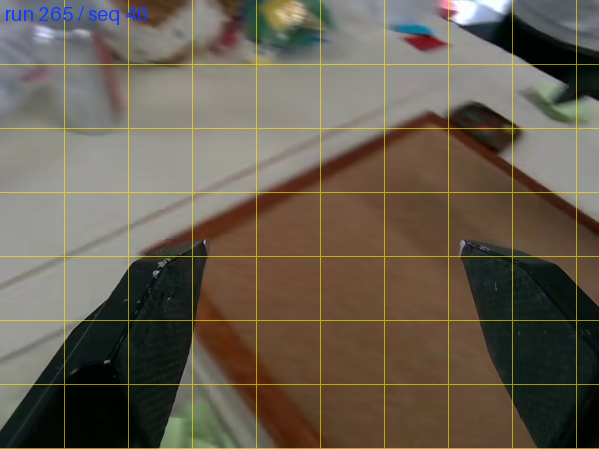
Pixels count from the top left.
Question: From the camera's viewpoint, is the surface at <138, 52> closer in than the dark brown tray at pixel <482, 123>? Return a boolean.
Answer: True

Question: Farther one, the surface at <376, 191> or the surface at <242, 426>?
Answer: The surface at <376, 191>.

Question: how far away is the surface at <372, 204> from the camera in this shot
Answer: 0.346 m.

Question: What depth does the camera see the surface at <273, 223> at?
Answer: 0.310 m.

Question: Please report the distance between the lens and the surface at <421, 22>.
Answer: 0.691 m.

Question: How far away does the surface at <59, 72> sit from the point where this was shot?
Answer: 0.279 m.

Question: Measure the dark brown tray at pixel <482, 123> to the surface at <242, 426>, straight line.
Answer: 0.447 m.

